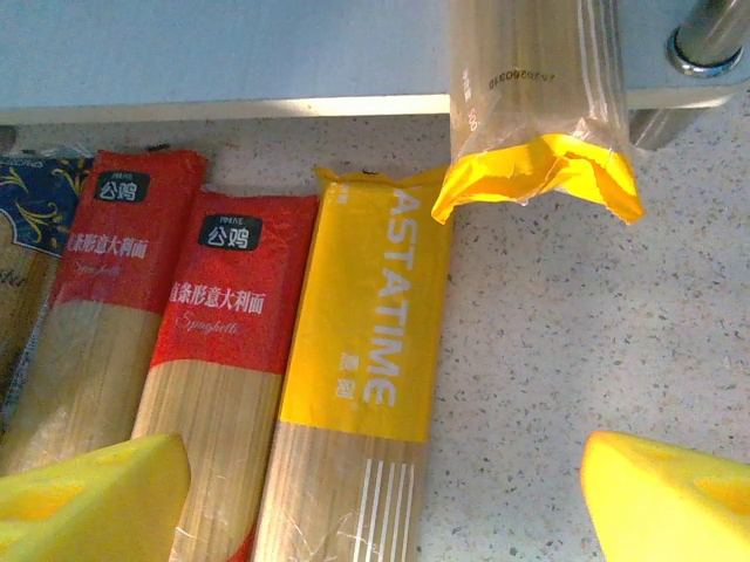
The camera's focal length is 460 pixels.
Q: In a horizontally flipped copy of this image, which side of the shelf post seen at (709,35) would the yellow pack seen at (362,340) be on, left or right? Return JSON.
A: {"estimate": "right"}
Q: To put a marker next to the shelf post seen at (709,35) on the side nearest the yellow pack seen at (362,340), should it go on the left or right of the shelf post seen at (709,35) in the photo? Return JSON.
A: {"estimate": "left"}
